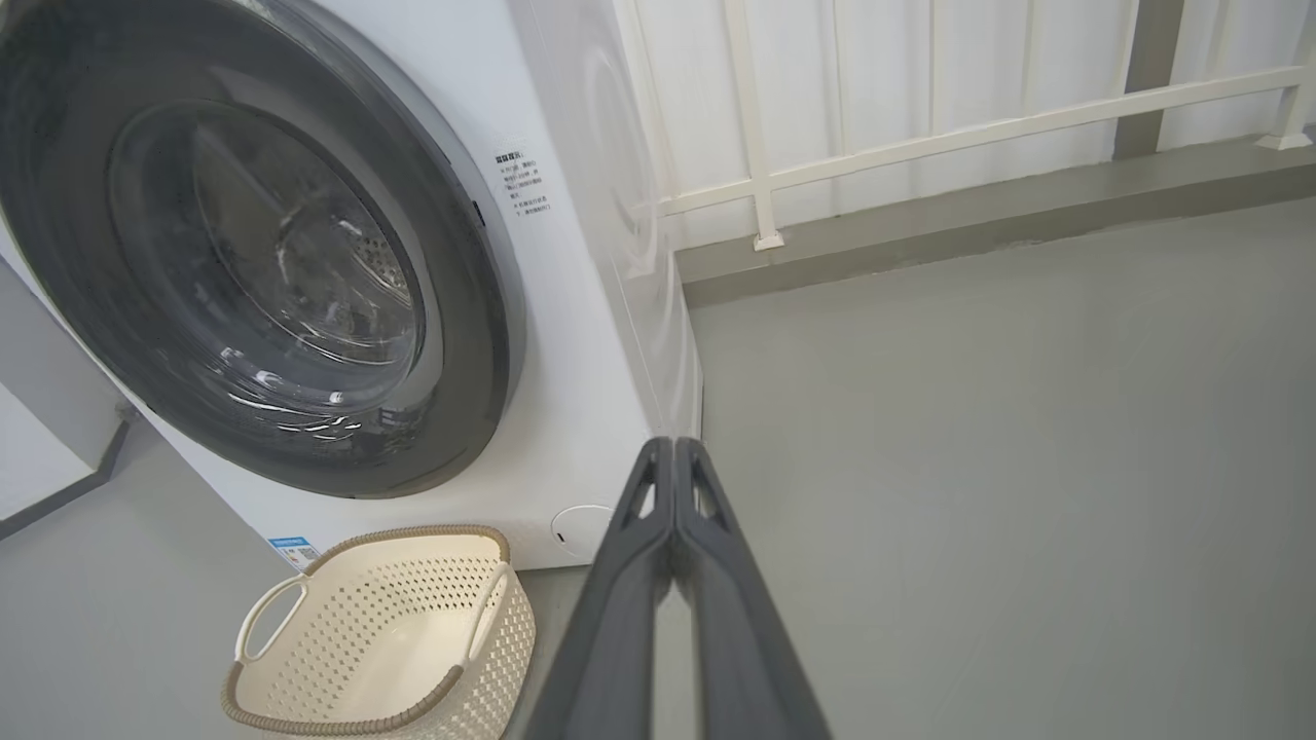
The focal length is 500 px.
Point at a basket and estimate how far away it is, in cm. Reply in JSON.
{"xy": [395, 654], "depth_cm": 60.3}
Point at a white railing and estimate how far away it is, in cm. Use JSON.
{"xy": [948, 140], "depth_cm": 104.4}
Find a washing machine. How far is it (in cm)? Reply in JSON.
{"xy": [331, 237], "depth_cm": 43.7}
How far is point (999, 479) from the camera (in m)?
0.57
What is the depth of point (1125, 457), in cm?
54.7
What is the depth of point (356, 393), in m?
0.50
